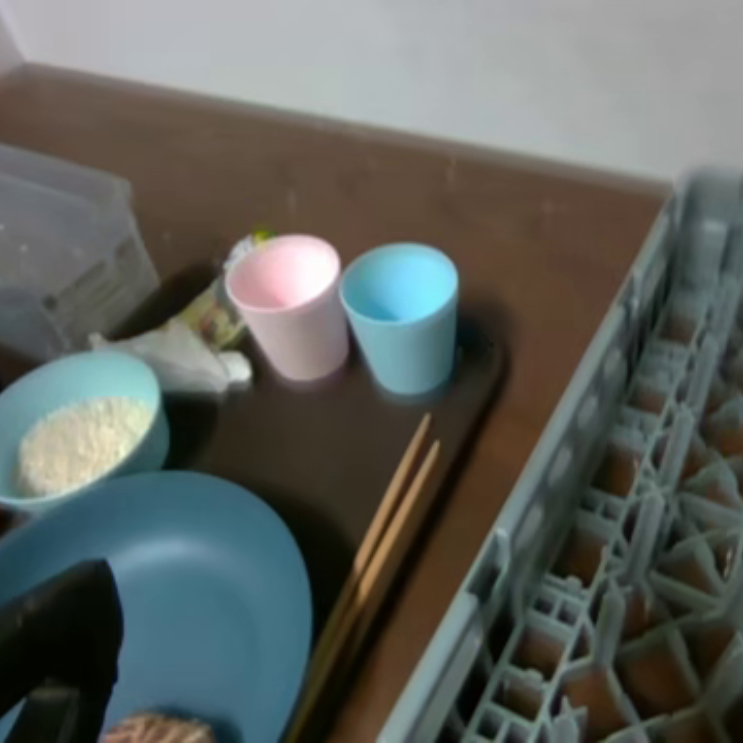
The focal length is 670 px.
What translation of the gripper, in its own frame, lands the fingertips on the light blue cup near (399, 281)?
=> Left: 2.0 inches / down: 2.6 inches / forward: 14.6 inches.
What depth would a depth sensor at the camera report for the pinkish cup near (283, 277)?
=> 18.5 inches.
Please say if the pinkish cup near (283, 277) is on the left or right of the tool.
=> Left.
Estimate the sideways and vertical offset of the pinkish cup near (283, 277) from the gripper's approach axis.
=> Left: 5.2 inches / down: 2.6 inches.
